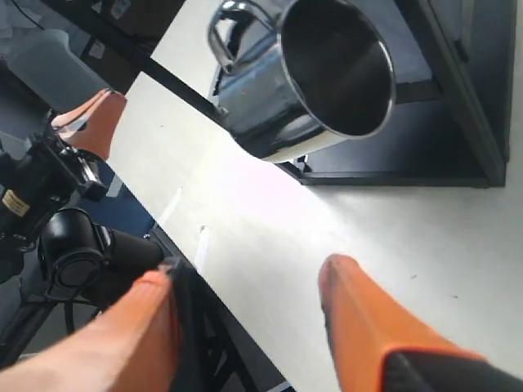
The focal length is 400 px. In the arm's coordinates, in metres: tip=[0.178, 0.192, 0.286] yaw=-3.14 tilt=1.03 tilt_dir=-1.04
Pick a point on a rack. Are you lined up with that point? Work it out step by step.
Rack: at (458, 82)
Spot straight below the gripper: (491, 354)
Offset right in the picture ≈ 0.048 m, after correcting for the viewing angle (in raw pixels, the point is left of the landing spot)
Offset up in the picture ≈ 0.145 m
Picture right, in the arm's axes = (cos(yaw), sin(yaw)) = (cos(-3.14), sin(-3.14)) = (-1.000, -0.002)
Picture up, in the arm's axes = (-sin(yaw), cos(yaw)) = (0.002, -1.000)
Move = offset right · picture right + offset up · picture up = 0.048 · (-1.000, -0.002) + 0.145 · (0.002, -1.000) = (-0.048, -0.145) m
New position = tip + move = (0.178, 0.192) + (-0.048, -0.145) = (0.130, 0.047) m
Distance to move = √((-0.048)² + (-0.145)²) = 0.153 m
Lined up (within 0.02 m)? 0.153 ≥ 0.02, so no
